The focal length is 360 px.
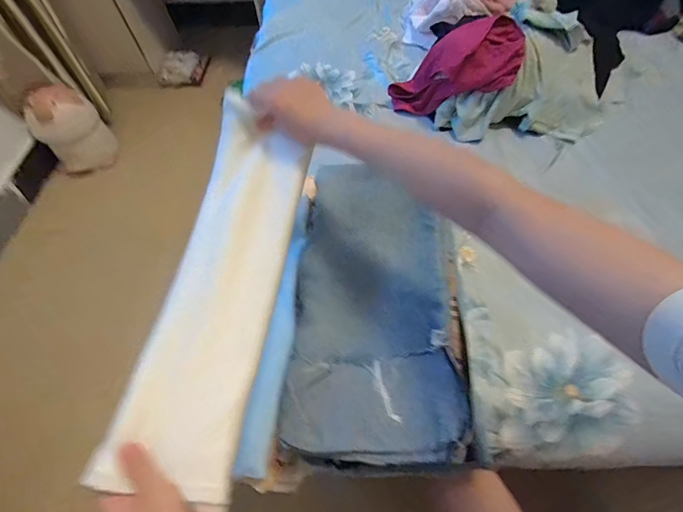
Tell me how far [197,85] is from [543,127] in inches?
64.83

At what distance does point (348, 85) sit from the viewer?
988 mm

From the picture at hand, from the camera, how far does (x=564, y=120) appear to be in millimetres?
848

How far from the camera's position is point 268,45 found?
1.083 meters

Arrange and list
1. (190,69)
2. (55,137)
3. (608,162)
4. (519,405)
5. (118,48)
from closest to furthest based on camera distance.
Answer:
(519,405), (608,162), (55,137), (118,48), (190,69)

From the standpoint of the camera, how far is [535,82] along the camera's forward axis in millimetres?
782

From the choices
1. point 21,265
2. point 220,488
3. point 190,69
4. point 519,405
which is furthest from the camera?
point 190,69

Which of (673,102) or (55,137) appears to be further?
(55,137)

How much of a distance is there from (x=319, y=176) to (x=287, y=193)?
13.7cm

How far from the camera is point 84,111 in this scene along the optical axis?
4.725 ft

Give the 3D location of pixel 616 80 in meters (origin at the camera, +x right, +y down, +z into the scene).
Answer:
(0.686, -0.438, 0.878)

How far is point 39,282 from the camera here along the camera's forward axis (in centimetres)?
102.3

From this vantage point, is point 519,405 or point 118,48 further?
point 118,48

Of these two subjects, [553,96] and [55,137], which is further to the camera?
[55,137]

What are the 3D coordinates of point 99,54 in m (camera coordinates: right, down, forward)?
(-1.076, -0.900, 1.654)

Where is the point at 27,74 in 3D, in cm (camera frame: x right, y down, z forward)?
(-109.7, -63.3, 130.2)

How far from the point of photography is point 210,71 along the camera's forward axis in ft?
6.062

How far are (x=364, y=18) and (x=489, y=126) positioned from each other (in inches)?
23.77

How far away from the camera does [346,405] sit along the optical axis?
1.404ft

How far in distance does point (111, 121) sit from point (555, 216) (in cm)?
191.2

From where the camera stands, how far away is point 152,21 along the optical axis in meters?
1.648

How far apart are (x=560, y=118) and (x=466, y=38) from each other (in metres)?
0.299

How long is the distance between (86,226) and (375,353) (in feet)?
3.634
